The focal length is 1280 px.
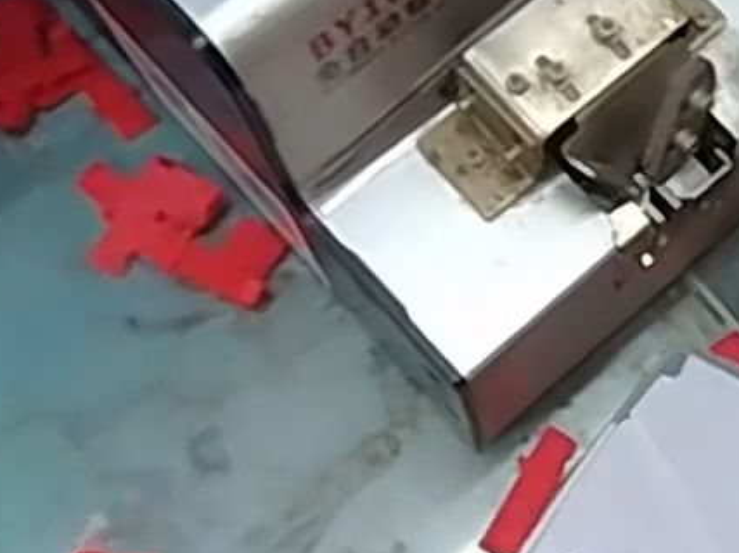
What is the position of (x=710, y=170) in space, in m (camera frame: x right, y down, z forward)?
(0.079, -0.025, 0.288)

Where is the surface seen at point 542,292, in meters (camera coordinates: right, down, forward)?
(0.038, 0.004, 0.278)

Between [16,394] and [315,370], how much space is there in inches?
3.22

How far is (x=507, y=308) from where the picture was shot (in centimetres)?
27.8

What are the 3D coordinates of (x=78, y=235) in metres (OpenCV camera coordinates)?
(-0.081, -0.011, 0.383)

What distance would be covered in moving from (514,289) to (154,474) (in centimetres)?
12.9

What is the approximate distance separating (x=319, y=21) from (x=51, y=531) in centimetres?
18.0

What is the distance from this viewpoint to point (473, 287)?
28.0cm

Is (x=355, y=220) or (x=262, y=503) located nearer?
(x=355, y=220)

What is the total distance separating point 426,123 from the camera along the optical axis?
0.953 ft

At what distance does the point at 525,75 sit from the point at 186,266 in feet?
0.439

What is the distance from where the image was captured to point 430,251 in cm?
28.4

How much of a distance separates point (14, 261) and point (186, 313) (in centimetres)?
5.2

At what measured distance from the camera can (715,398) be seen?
10.71 inches

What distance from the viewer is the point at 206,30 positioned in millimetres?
230

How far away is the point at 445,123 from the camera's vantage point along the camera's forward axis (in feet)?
0.947

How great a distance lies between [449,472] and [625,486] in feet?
0.288

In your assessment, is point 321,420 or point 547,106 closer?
point 547,106

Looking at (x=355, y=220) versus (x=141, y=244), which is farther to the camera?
(x=141, y=244)

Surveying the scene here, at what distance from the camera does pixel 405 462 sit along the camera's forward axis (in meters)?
0.349

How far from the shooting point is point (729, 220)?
1.165 feet
